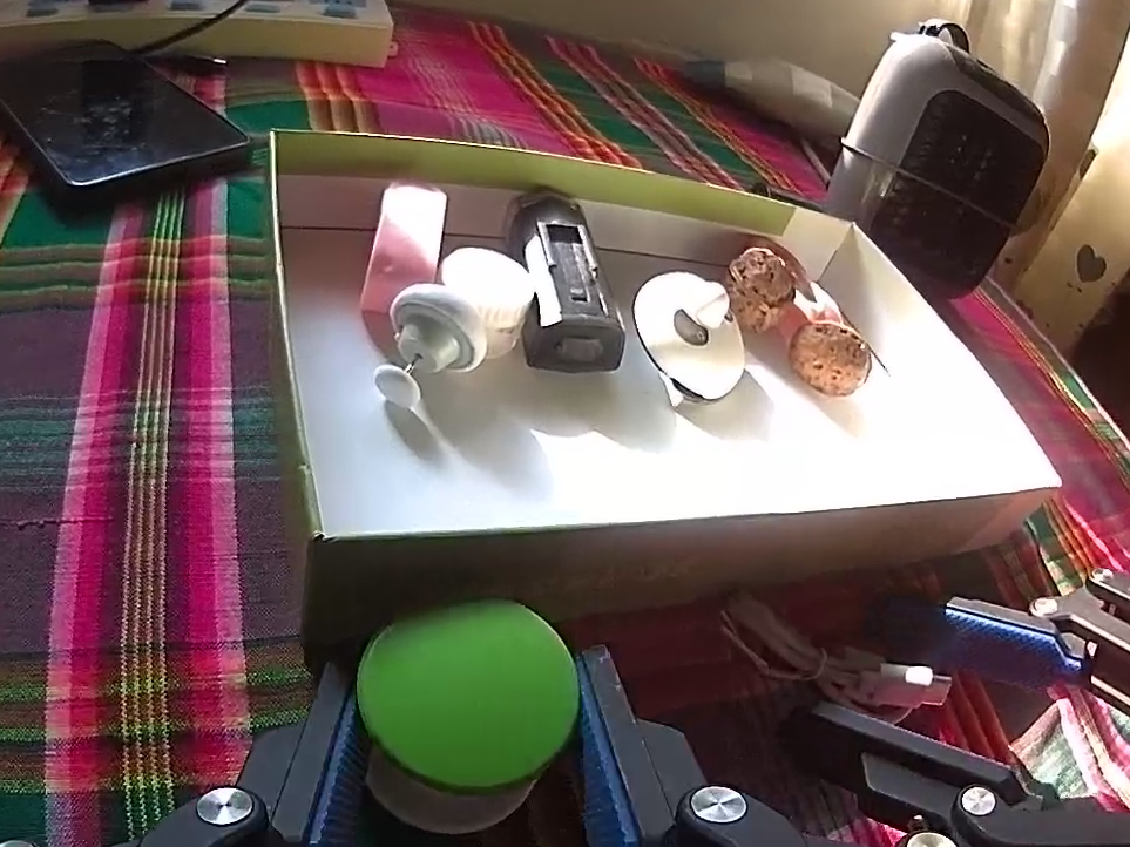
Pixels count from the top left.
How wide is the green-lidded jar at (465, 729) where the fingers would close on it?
about 1.2 inches
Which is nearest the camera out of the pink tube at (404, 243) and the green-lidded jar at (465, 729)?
the green-lidded jar
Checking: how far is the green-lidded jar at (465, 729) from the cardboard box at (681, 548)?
about 2.3 inches
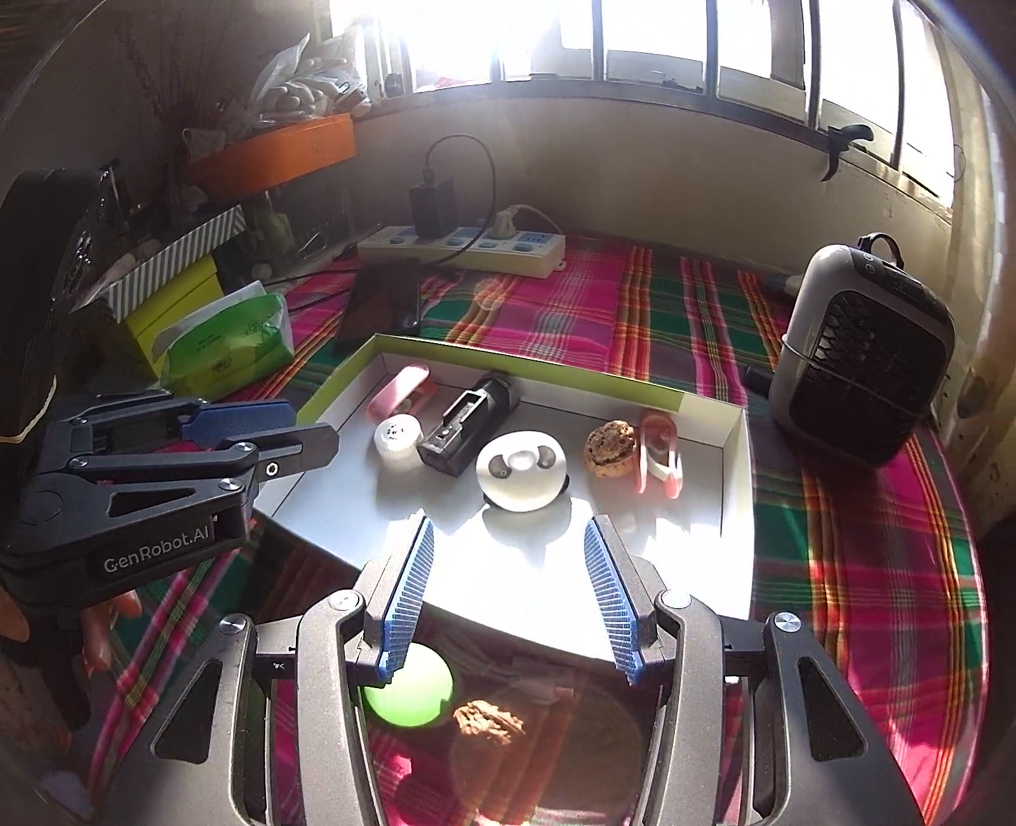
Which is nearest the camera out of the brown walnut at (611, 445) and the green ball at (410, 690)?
the green ball
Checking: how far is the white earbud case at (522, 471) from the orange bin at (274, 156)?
about 19.3 inches
